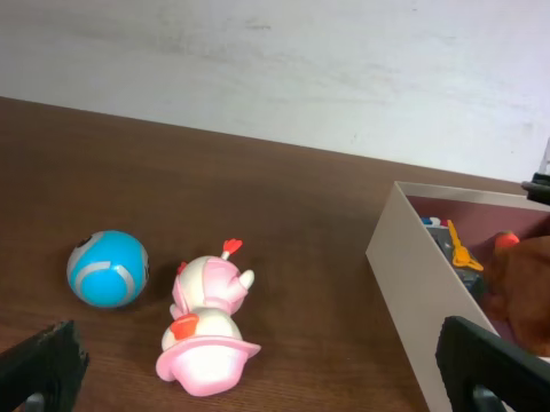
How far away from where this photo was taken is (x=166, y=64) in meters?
0.566

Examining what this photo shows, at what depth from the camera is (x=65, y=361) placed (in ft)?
0.282

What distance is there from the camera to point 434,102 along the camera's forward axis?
59.0 cm

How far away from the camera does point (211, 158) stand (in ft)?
1.754

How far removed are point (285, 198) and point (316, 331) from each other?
204 millimetres

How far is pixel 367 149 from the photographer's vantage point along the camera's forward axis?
634 mm

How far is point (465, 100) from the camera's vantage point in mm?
587

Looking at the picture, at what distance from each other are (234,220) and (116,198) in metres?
0.136

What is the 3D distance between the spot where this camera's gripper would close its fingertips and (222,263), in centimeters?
19.5

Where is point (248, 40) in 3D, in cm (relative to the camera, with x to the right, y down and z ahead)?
(-4.0, -24.4, 54.7)

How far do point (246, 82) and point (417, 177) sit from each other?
1.019 ft

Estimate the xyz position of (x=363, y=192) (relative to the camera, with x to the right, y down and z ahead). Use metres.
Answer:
(0.124, -0.019, 0.526)

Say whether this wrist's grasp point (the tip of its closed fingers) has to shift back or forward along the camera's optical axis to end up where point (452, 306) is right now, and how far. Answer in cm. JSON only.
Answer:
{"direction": "forward", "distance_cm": 15.6}

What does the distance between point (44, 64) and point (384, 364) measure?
0.629 metres

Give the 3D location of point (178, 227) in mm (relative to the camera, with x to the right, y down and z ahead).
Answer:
(-103, 22, 393)

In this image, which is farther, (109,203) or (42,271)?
(109,203)

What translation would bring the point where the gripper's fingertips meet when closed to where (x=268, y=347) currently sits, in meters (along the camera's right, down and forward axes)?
(-0.002, 0.077, 0.195)

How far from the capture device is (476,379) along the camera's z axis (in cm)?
8.1

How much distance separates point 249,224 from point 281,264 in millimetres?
69

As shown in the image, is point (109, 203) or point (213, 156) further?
point (213, 156)

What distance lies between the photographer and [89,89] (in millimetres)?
588

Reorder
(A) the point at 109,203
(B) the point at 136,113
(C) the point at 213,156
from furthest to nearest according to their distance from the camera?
(B) the point at 136,113
(C) the point at 213,156
(A) the point at 109,203

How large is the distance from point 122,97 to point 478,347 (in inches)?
24.63

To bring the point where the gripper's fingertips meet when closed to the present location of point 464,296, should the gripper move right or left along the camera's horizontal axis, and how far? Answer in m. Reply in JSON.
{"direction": "right", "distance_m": 0.124}

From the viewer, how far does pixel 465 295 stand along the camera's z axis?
0.238m

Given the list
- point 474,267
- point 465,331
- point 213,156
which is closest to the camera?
point 465,331

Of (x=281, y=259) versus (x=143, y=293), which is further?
(x=281, y=259)
